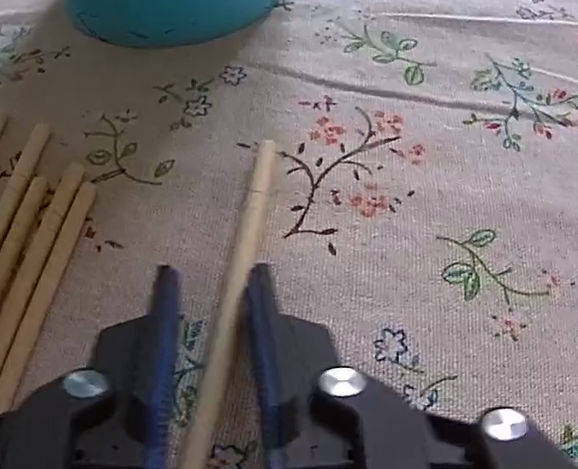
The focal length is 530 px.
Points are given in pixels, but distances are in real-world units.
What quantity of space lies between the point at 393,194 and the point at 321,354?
0.228 ft

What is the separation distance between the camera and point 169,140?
0.526 feet

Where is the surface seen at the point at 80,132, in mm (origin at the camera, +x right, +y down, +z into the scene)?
(-69, -33, 162)

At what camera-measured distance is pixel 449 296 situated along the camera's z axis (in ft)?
0.440

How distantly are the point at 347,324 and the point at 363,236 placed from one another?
2.6 cm

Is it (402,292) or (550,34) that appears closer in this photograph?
(402,292)

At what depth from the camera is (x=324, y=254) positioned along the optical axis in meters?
0.141

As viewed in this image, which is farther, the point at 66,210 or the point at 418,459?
the point at 66,210

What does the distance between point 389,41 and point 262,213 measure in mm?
88

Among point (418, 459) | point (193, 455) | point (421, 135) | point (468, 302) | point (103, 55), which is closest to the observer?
point (418, 459)

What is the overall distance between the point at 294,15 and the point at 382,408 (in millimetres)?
160

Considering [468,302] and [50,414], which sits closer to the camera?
[50,414]

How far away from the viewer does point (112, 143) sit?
0.524 ft

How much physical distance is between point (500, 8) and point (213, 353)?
0.177 m

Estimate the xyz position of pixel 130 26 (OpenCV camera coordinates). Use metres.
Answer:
(-0.057, -0.075, 0.174)

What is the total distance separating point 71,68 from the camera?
0.179 m

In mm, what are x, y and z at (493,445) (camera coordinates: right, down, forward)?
(31, 32, 71)

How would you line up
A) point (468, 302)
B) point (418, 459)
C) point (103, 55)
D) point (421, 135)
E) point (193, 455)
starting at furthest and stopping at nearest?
point (103, 55) > point (421, 135) > point (468, 302) > point (193, 455) > point (418, 459)

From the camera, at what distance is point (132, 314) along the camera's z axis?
13.2 centimetres

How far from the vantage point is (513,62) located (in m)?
0.179

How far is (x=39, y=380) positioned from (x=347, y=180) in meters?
0.101

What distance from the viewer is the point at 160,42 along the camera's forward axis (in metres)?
0.181

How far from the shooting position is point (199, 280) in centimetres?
13.7
